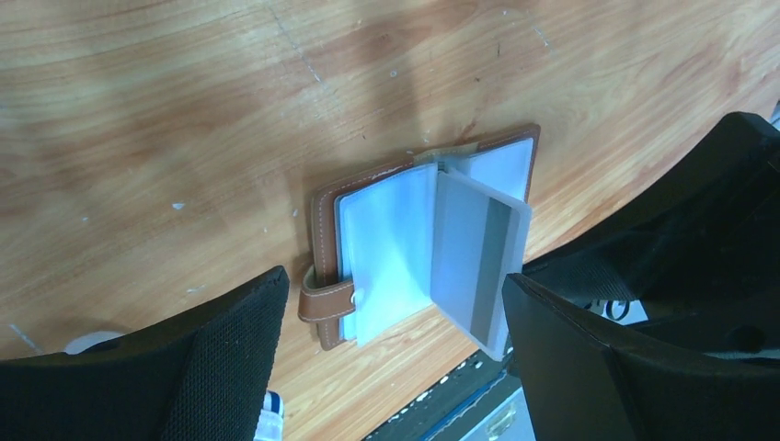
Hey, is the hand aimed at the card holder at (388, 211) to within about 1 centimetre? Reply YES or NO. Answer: NO.
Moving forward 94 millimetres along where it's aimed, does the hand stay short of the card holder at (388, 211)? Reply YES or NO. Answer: NO.
